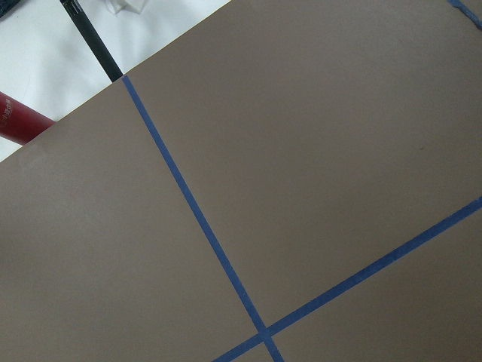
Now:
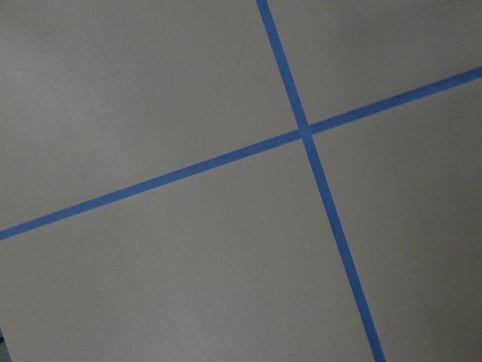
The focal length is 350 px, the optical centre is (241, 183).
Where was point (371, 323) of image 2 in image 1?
out of view
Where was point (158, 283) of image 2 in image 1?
out of view
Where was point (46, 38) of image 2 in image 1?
[42, 289]
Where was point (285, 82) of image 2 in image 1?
[238, 293]
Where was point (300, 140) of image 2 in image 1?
[263, 343]
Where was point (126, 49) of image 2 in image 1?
[106, 287]
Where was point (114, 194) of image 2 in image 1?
out of view
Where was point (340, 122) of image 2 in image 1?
[292, 320]
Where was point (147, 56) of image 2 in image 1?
[123, 291]
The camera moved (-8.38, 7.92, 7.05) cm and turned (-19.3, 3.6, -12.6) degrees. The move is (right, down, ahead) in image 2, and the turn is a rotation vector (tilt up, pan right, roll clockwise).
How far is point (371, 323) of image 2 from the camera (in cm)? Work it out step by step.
Same point in image 1: out of view, so can't triangulate
Depth: about 34.1 cm
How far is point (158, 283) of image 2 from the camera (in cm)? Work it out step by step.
Same point in image 1: out of view, so can't triangulate
Depth: about 37.2 cm
